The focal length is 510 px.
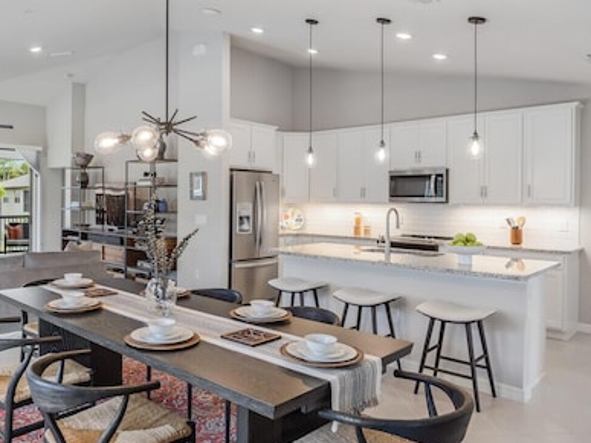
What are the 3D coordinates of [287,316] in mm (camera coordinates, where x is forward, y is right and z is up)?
(2866, -53, -531)

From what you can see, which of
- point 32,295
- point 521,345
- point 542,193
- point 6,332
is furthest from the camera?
point 542,193

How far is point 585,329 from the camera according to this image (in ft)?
19.9

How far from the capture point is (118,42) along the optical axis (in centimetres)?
677

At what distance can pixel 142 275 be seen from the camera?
7553 millimetres

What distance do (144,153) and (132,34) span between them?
4116mm

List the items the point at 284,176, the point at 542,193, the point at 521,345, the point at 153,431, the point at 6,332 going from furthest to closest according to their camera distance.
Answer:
the point at 284,176
the point at 542,193
the point at 6,332
the point at 521,345
the point at 153,431

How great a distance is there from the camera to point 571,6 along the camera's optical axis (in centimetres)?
342

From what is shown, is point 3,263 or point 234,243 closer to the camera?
point 3,263

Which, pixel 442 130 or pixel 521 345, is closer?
pixel 521 345

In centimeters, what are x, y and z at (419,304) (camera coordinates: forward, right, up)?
(432, 98, -67)

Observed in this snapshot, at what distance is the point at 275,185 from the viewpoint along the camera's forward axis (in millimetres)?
6872

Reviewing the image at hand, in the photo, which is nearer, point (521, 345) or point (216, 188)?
point (521, 345)

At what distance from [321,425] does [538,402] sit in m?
2.17

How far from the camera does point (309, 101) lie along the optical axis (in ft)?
25.6

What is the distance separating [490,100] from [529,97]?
1.29 feet

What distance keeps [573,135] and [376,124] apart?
7.49 feet

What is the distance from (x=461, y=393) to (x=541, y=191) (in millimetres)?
4570

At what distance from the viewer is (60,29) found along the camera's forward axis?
207 inches

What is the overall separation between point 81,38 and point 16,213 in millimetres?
5171

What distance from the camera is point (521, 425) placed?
11.5 feet

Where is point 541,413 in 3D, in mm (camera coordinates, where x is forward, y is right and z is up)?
(3718, 1624, -1288)

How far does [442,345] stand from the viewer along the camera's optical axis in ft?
14.1
